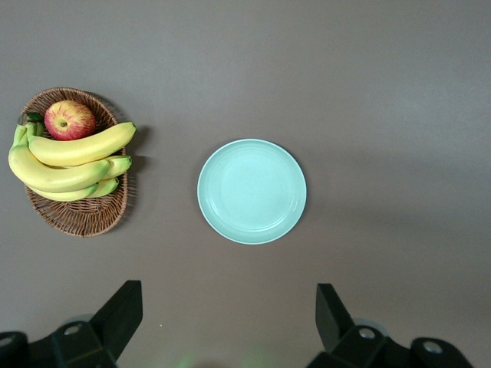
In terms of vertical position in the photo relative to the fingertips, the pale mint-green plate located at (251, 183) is further up.
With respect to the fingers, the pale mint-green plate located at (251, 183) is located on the right.
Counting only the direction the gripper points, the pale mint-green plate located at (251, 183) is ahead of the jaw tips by 40 centimeters.
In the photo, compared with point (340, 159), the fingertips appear lower.
